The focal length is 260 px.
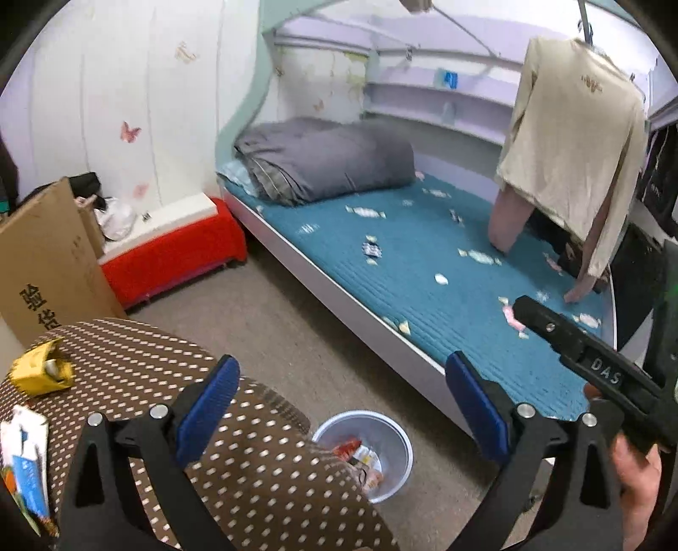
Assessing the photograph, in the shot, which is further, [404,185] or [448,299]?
[404,185]

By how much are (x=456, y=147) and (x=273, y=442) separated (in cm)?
172.3

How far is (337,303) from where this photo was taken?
79.7cm

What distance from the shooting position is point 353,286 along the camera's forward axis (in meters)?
0.723

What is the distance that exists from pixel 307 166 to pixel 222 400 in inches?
42.53

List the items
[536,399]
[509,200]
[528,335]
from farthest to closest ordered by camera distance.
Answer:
[509,200] > [528,335] > [536,399]

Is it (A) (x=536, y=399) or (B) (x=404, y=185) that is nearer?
(A) (x=536, y=399)

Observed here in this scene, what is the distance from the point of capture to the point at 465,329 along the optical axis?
60.0 cm

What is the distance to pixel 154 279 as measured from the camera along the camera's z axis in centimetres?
107.2

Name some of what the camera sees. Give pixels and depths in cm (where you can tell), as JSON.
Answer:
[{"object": "desk", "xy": [178, 373], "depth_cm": 18.8}, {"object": "bed", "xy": [424, 263], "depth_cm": 81.5}, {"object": "yellow packet", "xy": [40, 373]}]

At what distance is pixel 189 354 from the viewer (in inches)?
8.09

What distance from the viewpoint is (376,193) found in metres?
1.264

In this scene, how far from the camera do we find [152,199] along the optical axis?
1148mm

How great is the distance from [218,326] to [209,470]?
1.072 meters

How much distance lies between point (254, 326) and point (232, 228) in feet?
1.739

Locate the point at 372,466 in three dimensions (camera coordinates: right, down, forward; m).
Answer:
(0.099, 0.568, 0.658)

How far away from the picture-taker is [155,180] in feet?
3.613

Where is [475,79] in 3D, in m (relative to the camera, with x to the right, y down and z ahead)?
(0.791, -1.194, 1.016)
